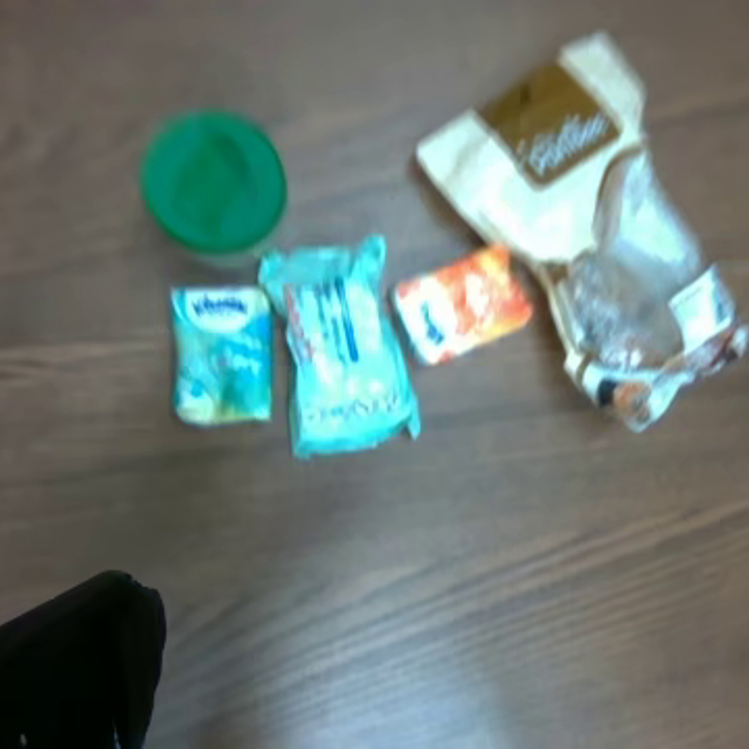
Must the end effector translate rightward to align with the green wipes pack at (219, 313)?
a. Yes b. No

b

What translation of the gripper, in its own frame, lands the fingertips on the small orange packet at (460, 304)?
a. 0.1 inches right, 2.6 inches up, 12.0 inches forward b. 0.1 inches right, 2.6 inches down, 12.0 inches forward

b

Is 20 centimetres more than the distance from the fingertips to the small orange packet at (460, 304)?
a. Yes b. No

b

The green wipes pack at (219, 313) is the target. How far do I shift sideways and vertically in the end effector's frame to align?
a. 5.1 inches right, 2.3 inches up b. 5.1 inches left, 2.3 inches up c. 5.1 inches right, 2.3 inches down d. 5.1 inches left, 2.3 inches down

d

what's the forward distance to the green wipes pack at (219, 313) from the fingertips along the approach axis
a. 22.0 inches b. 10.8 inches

b

